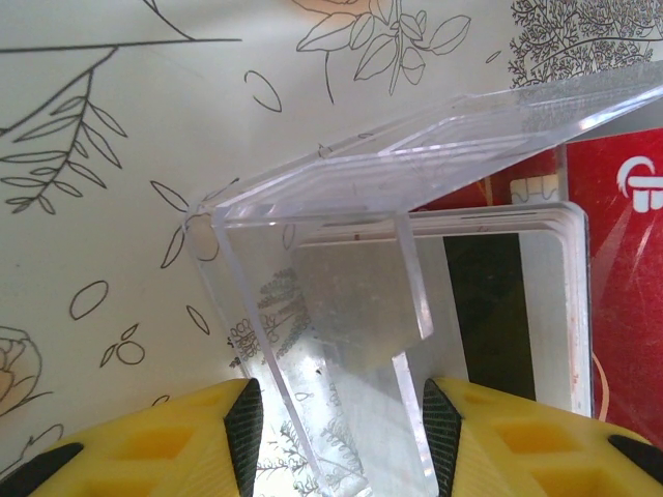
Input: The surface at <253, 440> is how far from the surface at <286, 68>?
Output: about 82 mm
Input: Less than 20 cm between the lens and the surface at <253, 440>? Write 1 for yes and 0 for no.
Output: 1
